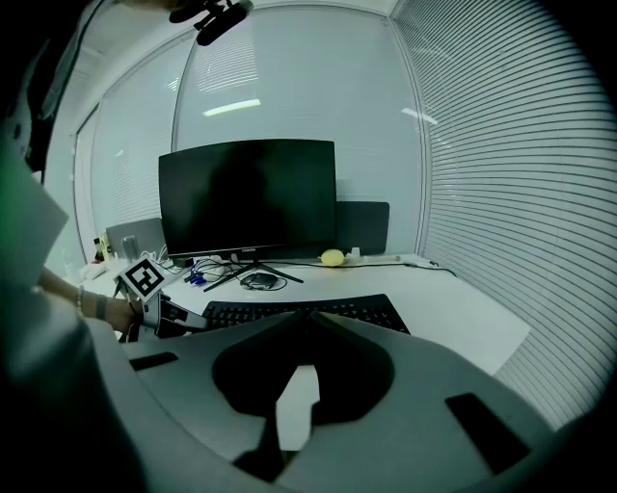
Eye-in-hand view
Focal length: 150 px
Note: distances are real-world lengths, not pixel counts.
The segment joining pixel (227, 259) and pixel (347, 155) has a length of 70.3 cm.
The camera sees pixel (444, 233) at a depth of 50.7 cm.
Pixel (402, 307) sits 32.5 cm from the camera.
Between pixel (227, 259) and pixel (296, 212), the more distant from the lens is pixel (227, 259).
Between pixel (416, 310) and pixel (276, 174), the one lying at greater depth is pixel (276, 174).
Along the camera's viewing axis, pixel (347, 155) is 56.5 cm out.
Straight-line distance, pixel (276, 174) to pixel (416, 310): 55.9 cm.
